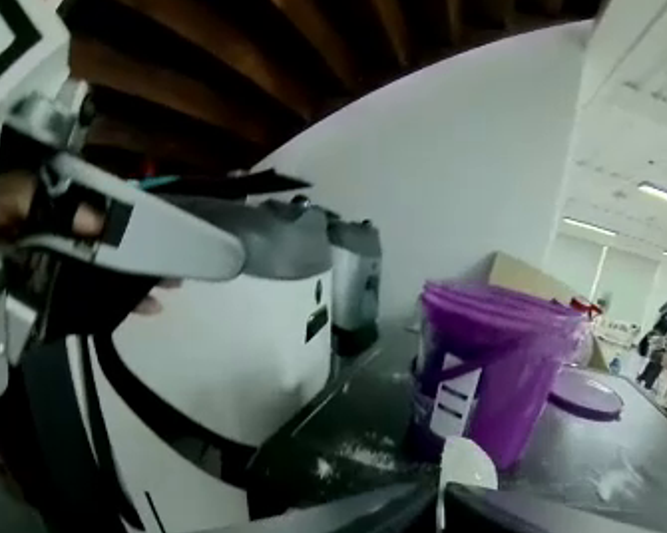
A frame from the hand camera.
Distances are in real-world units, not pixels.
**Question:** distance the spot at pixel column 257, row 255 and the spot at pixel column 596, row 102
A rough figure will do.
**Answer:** approximately 2.47 m

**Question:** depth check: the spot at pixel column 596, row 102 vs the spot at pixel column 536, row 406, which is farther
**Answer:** the spot at pixel column 596, row 102

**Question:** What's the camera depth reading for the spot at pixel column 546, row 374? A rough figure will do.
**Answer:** approximately 0.19 m

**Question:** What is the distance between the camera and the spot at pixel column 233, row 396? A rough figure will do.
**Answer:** approximately 0.46 m

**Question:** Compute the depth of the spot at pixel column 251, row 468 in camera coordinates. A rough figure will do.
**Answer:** approximately 0.23 m

